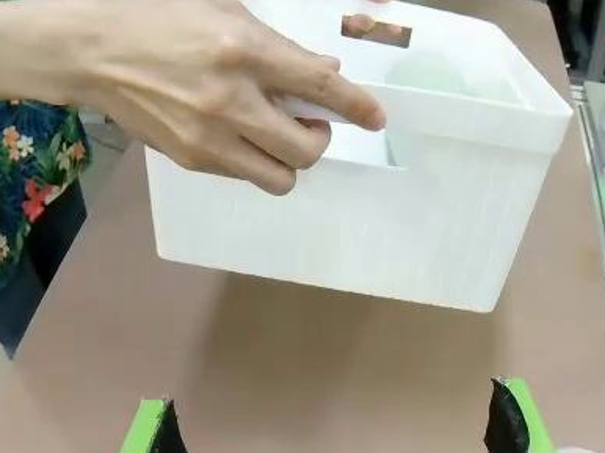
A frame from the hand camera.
Need to know how much deeper the spot at pixel column 69, row 315 is than the spot at pixel column 138, row 52. Answer in centimetres. Tell me briefly. Roughly 33.9cm farther from the camera.
Measure how far the spot at pixel column 449, row 209 and the spot at pixel column 521, row 326 are from each other. Answer in centimetres. Tell me briefly. Just about 23.3cm.
Where along the depth axis is the spot at pixel column 7, row 265, counting from the camera? Answer in centimetres. Answer in a sentence. Its depth is about 68.5cm.
I'd like the distance from the camera to the spot at pixel column 477, row 375. Answer in centimetres. Answer in a sentence. It's about 49.9cm away.
Is it the case that the spot at pixel column 359, row 300 lies farther from the camera than the spot at pixel column 449, row 209? Return a boolean. true
